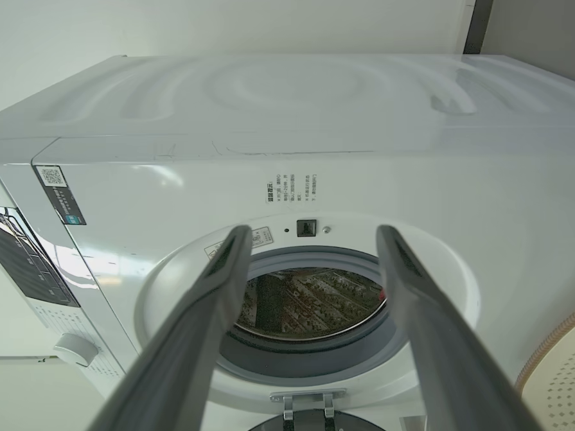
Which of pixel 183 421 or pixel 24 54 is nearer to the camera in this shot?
pixel 183 421

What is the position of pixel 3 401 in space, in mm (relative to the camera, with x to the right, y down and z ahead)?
(-1173, 769, 1309)

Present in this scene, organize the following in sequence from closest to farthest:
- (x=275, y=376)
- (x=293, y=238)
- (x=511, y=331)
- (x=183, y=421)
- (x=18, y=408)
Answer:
(x=183, y=421)
(x=293, y=238)
(x=511, y=331)
(x=275, y=376)
(x=18, y=408)

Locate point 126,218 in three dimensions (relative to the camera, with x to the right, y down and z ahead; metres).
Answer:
(-0.158, 0.003, 0.322)

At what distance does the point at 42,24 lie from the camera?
733 millimetres

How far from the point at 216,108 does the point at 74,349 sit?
384 mm

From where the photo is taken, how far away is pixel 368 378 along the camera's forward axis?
0.577 metres

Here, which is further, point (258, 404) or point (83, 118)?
point (258, 404)

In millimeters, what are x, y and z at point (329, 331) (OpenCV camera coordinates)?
(87, 242, 652)

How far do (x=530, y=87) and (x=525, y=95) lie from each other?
0.070m

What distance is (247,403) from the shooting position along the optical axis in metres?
0.603

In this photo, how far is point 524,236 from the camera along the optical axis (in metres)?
0.347

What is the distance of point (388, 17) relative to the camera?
0.743 meters

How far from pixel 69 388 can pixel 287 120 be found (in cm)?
154.4

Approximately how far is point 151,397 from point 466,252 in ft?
1.247

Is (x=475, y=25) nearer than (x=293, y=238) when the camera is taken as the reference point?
No

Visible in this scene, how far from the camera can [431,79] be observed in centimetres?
51.5

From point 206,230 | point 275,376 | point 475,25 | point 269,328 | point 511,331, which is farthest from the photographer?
point 475,25

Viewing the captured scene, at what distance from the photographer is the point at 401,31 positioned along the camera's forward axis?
2.499 ft

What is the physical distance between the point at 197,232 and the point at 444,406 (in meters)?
0.300

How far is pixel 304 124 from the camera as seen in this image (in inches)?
13.47

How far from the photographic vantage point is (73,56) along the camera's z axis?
0.778 m

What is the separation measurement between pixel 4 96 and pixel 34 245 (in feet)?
2.433
